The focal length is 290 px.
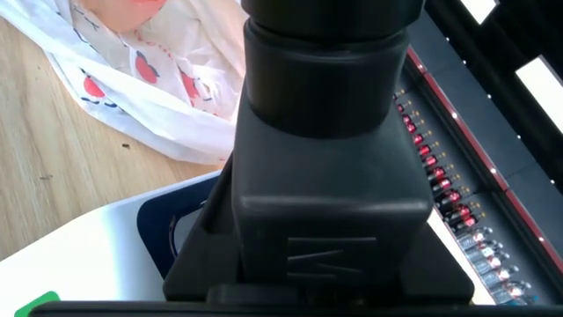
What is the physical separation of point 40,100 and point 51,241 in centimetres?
12.3

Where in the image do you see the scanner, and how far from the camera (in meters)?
(321, 176), 0.058 meters

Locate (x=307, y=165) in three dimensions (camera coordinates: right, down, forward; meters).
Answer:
(0.006, 0.001, 0.059)

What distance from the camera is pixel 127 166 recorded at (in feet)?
0.669

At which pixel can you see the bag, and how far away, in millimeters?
[150,97], 196 millimeters

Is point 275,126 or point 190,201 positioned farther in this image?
point 190,201

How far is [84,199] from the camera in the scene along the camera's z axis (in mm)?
162

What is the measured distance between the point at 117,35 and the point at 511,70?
4096 mm

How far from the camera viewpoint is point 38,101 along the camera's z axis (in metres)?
0.170

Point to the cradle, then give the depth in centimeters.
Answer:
(97,255), 8.9 centimeters

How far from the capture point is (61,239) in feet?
0.298

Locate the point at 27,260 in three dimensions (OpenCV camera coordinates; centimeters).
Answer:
(-8.1, 3.2, 9.1)

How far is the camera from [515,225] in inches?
64.74

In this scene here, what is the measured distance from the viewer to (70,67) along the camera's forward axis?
18.1 cm

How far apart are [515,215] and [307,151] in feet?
6.770

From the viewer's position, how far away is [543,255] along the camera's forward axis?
1.562 meters

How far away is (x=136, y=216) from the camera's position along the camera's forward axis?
0.345 ft

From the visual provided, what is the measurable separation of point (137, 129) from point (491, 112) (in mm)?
2174

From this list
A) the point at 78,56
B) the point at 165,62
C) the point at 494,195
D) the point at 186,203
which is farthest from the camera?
the point at 494,195

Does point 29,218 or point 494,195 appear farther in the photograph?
point 494,195
